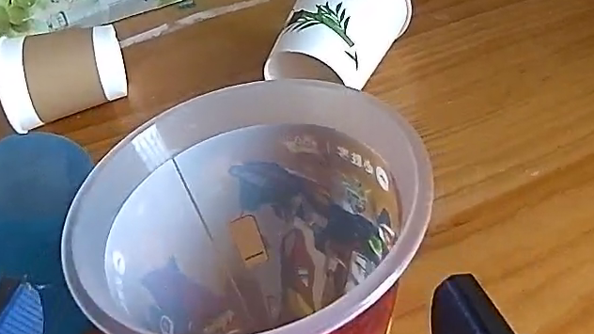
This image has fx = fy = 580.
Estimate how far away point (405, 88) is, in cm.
33.7
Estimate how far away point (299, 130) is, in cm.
16.7
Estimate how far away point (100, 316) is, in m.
0.117
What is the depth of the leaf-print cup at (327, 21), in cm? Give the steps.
Physical size: about 6.0 cm
Opposite edges: (293, 6), (388, 49)
Apparent size = sqrt((388 - 293)^2 + (49 - 6)^2) = 104 px
Depth = focal length * physical size / apparent size = 580 * 6.0 / 104 = 33.5 cm
